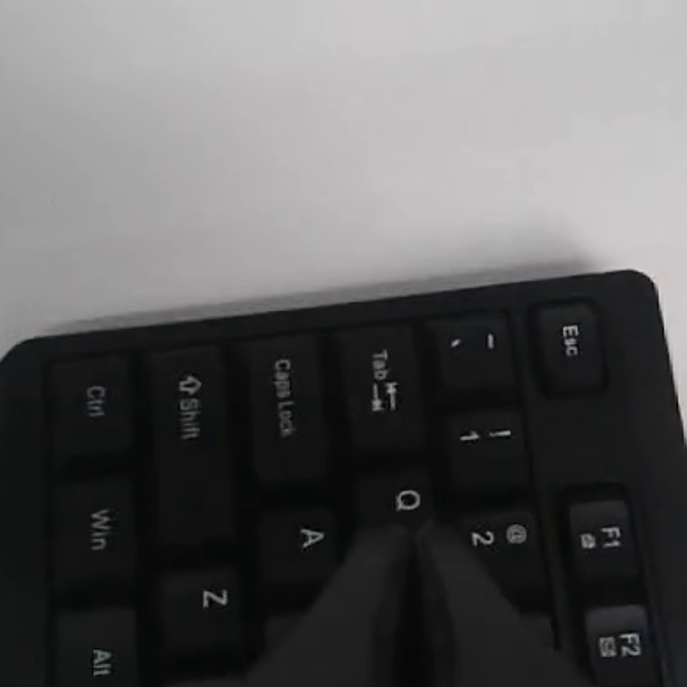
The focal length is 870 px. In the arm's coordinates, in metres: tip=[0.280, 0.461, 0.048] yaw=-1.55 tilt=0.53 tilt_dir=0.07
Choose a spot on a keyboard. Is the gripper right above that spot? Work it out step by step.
Keyboard: pixel (182, 475)
Where the gripper would land: (408, 601)
Error right in the picture ≈ -0.043 m
Error up in the picture ≈ 0.025 m
Picture right, in the arm's axes = (cos(yaw), sin(yaw)) = (cos(-1.55), sin(-1.55)) = (0.021, -1.000)
Picture up, in the arm's axes = (-sin(yaw), cos(yaw)) = (1.000, 0.021)
Move = error right × picture right + error up × picture up = -0.043 × (0.021, -1.000) + 0.025 × (1.000, 0.021) = (0.024, 0.044) m
Target = tip + move = (0.280, 0.461) + (0.024, 0.044) = (0.304, 0.505) m
Distance to move = √(0.024² + 0.044²) = 0.050 m
Lined up (within 0.02 m)? 0.050 ≥ 0.02, so no
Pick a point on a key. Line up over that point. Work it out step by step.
Key: pixel (186, 378)
Where the gripper would land: (408, 601)
Error right in the picture ≈ -0.045 m
Error up in the picture ≈ 0.044 m
Picture right, in the arm's axes = (cos(yaw), sin(yaw)) = (cos(-1.55), sin(-1.55)) = (0.021, -1.000)
Picture up, in the arm's axes = (-sin(yaw), cos(yaw)) = (1.000, 0.021)
Move = error right × picture right + error up × picture up = -0.045 × (0.021, -1.000) + 0.044 × (1.000, 0.021) = (0.043, 0.046) m
Target = tip + move = (0.280, 0.461) + (0.043, 0.046) = (0.323, 0.507) m
Distance to move = √(0.043² + 0.046²) = 0.063 m
Lined up to begin with (within 0.02 m)? 0.063 ≥ 0.02, so no
